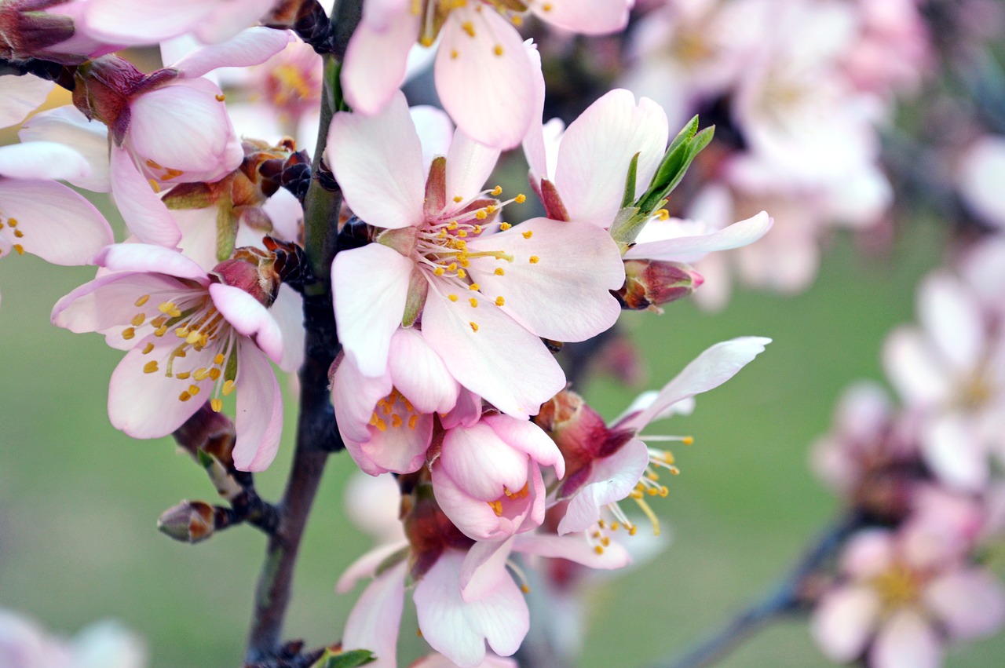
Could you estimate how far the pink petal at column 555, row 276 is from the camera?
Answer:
I'd say 16.0 centimeters.
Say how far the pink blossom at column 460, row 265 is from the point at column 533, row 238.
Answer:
My estimate is 0.9 centimeters.
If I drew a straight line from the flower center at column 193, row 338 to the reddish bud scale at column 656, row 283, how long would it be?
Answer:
Around 5.5 centimeters.
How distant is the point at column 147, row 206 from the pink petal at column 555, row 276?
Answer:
Close to 4.6 centimeters.
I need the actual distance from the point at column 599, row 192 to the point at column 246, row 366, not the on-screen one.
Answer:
Roughly 4.5 centimeters.
